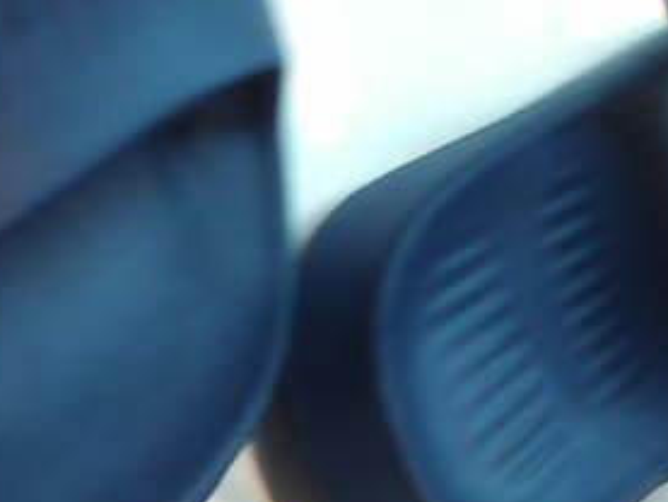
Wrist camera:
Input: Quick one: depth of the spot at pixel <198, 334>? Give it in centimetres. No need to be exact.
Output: 17 cm
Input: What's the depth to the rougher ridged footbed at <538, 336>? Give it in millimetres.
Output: 251 mm
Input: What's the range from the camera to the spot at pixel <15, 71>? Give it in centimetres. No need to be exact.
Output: 13 cm
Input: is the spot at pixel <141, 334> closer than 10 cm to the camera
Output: no
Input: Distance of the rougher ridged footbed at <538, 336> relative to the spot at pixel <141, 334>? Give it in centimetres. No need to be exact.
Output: 11 cm
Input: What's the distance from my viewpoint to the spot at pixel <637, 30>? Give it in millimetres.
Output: 367 mm
